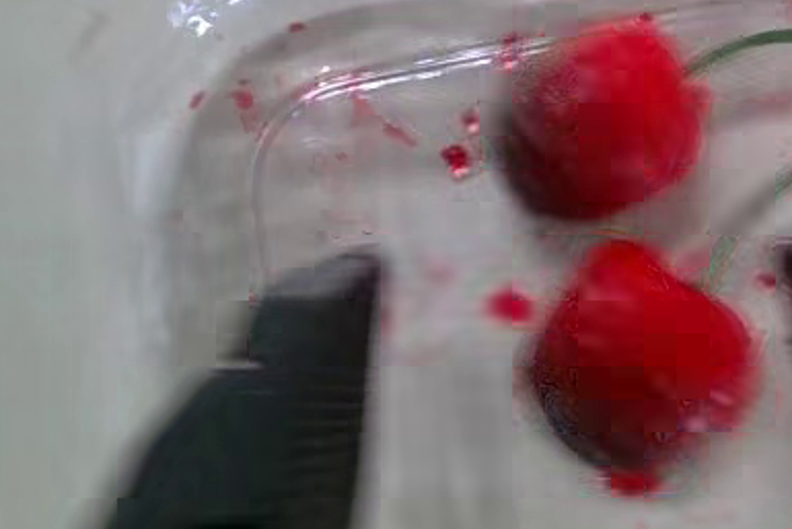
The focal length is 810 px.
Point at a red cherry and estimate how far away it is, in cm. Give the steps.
Pixel: (601, 120)
Edges: (508, 176), (684, 73)
Apparent size = √((684 - 508)² + (176 - 73)²) = 204 px
Physical size ≈ 3.1 cm
Distance from the camera = focal length × physical size / apparent size = 810 × 3.1 / 204 = 12.3 cm
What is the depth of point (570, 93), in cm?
11.7
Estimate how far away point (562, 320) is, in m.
0.113
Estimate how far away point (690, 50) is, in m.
0.127
